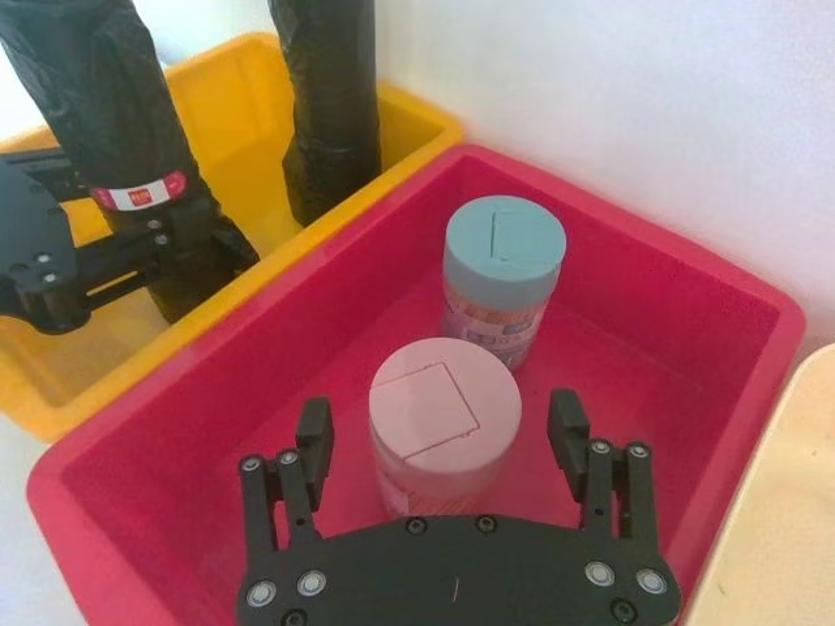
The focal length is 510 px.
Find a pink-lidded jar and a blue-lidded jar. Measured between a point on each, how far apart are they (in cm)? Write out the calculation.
Pink-lidded jar: pixel (437, 457), depth ≈ 15.2 cm
Blue-lidded jar: pixel (505, 249), depth ≈ 20.1 cm
Offset in the image plane ≈ 7.3 cm
Depth offset = 20.1 − 15.2 = 4.9 cm
Distance = √(offset in the image plane² + depth offset²) = √(7.3² + 4.9²) = 8.8 cm
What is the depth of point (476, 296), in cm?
20.4
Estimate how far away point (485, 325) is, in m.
0.217
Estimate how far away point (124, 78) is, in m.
0.172
